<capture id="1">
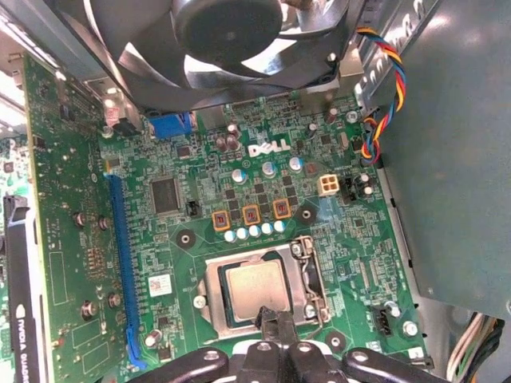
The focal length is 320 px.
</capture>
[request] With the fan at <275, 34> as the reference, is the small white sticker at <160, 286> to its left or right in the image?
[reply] Left.
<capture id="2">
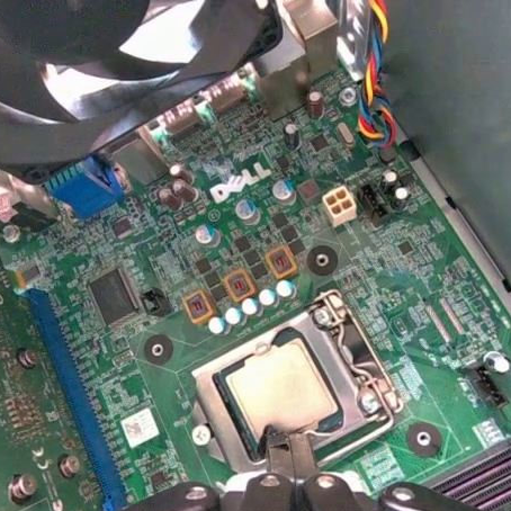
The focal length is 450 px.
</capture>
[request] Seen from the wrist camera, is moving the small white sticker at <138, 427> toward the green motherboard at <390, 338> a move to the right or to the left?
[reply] Right.
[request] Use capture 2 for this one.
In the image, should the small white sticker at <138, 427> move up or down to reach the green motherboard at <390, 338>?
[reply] Up.
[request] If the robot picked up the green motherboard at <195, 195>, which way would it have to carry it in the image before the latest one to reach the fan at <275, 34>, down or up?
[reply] Up.
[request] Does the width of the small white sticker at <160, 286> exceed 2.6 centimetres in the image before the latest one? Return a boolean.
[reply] False
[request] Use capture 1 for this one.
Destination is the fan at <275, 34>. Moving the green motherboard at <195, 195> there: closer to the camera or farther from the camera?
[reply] Closer.
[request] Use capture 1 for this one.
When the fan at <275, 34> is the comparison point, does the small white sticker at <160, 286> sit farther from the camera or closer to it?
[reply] Farther.
